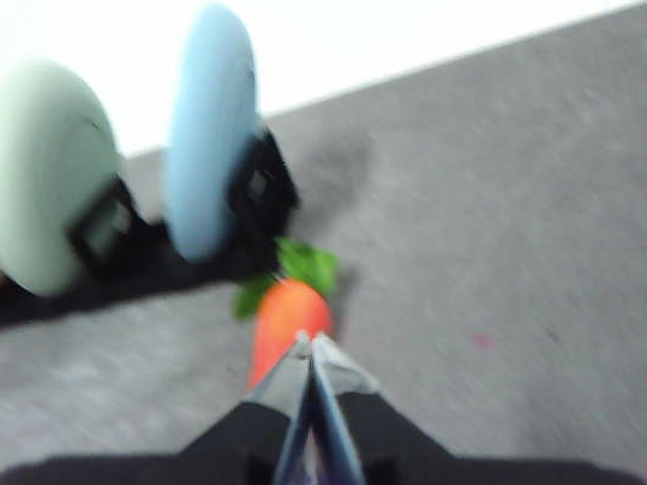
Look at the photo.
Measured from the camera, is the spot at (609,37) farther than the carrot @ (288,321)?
Yes.
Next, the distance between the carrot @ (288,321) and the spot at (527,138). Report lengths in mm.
About 288 millimetres.
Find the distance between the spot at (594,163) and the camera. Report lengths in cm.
About 41.0 centimetres.
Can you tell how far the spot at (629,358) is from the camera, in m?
About 0.263 metres.
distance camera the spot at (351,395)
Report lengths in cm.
About 10.0 centimetres.
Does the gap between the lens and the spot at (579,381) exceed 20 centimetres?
Yes.
